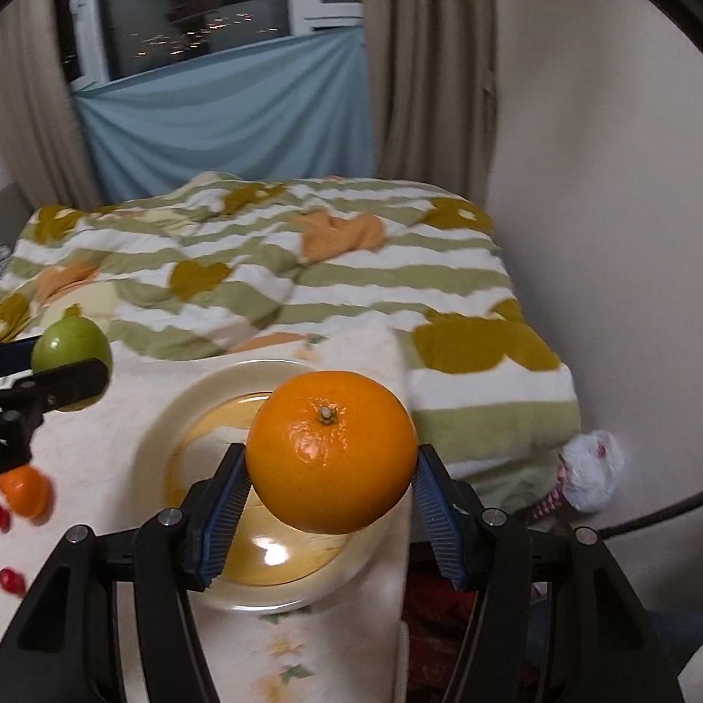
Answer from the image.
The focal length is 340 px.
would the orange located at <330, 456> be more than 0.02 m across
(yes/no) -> Yes.
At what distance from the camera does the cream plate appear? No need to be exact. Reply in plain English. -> 0.28 m or so.
